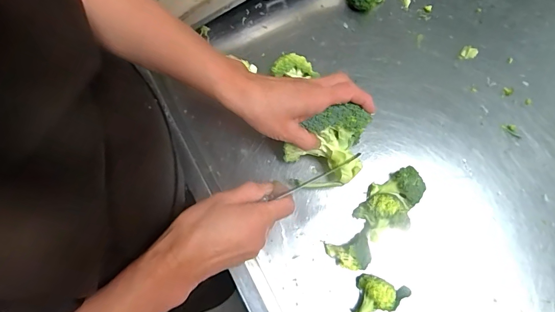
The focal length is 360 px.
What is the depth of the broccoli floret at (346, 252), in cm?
43.6
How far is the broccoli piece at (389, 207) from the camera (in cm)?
44.8
